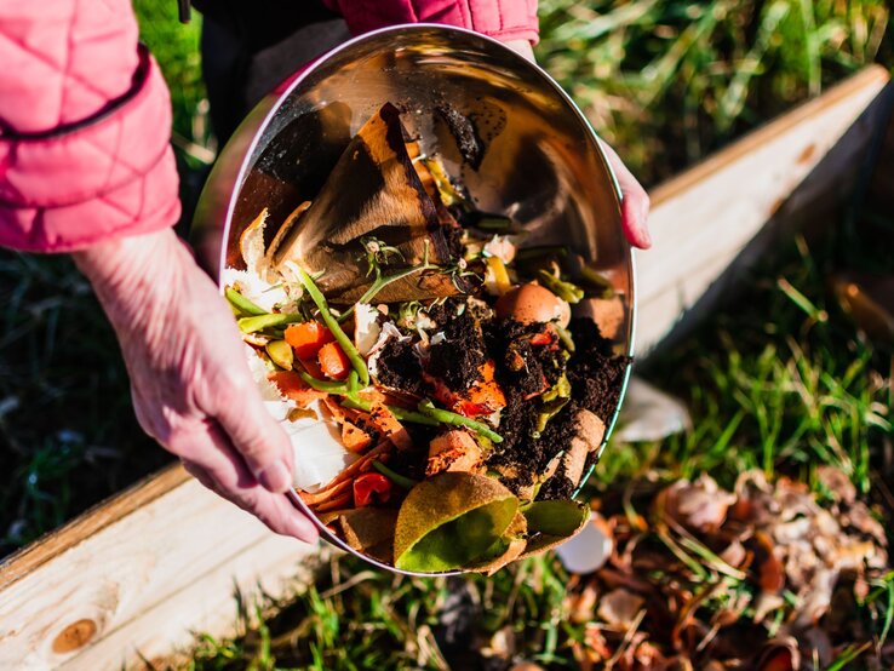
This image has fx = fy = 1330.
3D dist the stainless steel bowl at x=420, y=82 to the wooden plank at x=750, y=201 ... 39.6 centimeters
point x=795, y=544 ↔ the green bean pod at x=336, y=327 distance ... 36.0 centimeters
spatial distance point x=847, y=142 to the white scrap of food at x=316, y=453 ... 57.1 centimeters
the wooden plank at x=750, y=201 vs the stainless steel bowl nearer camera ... The stainless steel bowl
